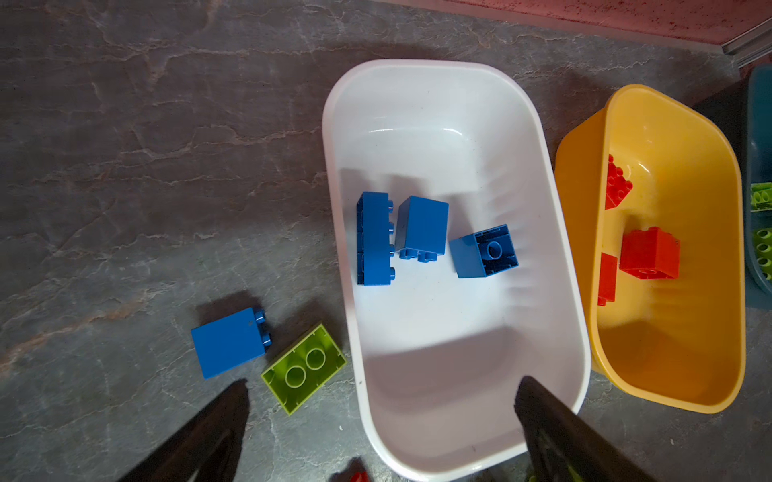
How far is the white tub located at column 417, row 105 from my fingertips? Roughly is fine. Tell me briefly. roughly 20 centimetres
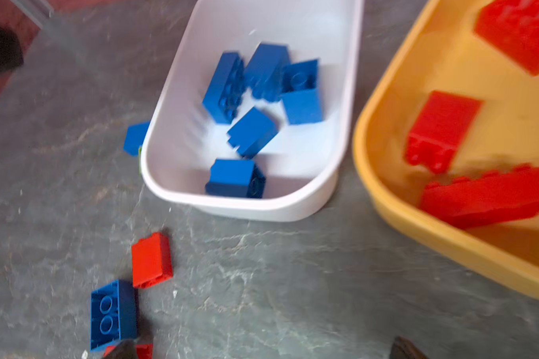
How far is the blue brick located at column 111, row 317 from my fingertips? Roughly is fine. Tell me briefly. roughly 19 centimetres
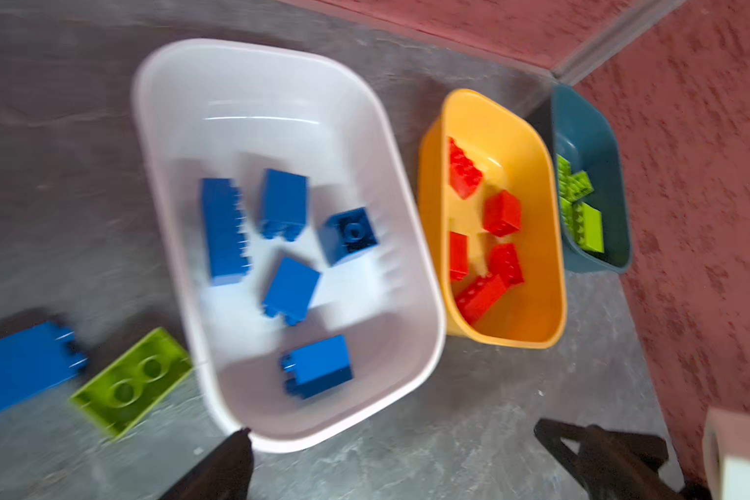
How far is the green brick located at column 132, row 380 from my fingertips? Roughly is fine. Tell me briefly. roughly 19 centimetres
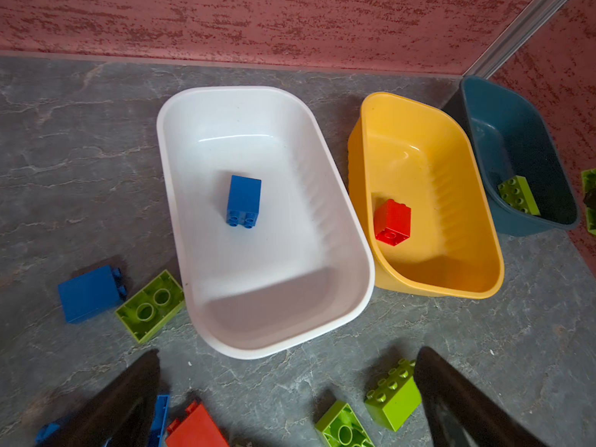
How far is the white tub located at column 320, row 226 from my fingertips? Roughly is fine. Tell me briefly. roughly 21 centimetres
